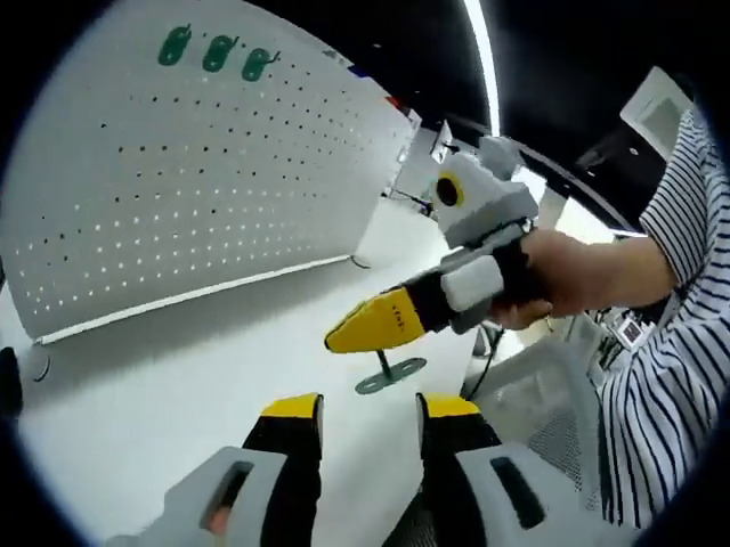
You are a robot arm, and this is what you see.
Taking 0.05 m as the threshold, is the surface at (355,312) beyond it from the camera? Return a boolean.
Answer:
true
